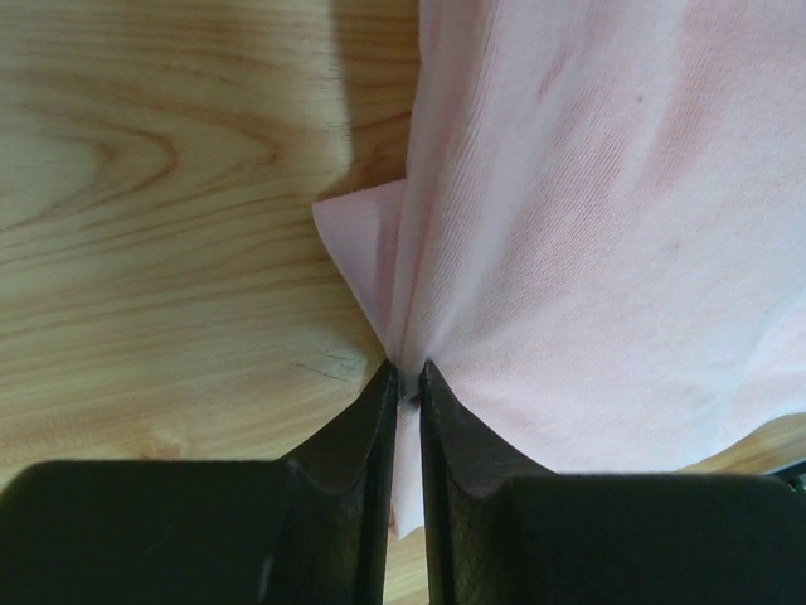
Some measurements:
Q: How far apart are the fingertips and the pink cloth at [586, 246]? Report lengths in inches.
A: Around 2.5 inches
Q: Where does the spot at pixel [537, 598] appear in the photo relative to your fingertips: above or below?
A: Below
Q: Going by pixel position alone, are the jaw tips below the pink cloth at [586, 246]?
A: Yes
